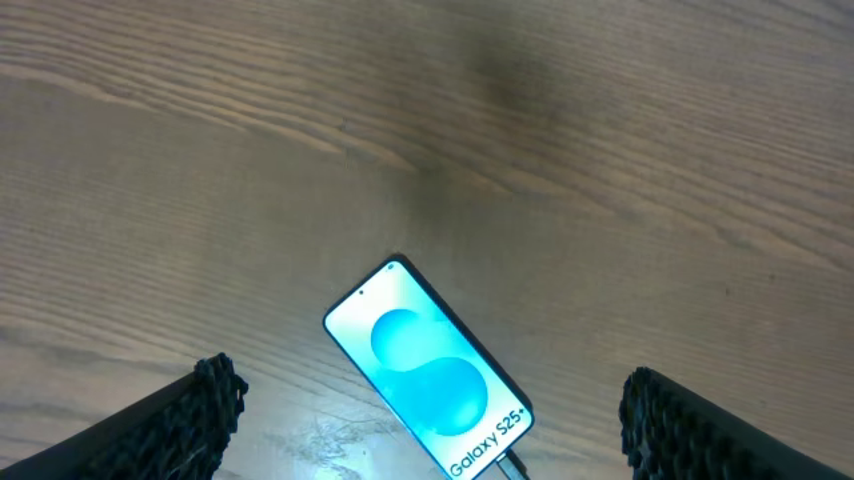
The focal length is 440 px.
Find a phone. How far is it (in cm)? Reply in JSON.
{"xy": [449, 392], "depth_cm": 30.8}
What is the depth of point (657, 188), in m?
0.342
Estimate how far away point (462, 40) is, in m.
0.357
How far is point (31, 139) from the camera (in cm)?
33.8
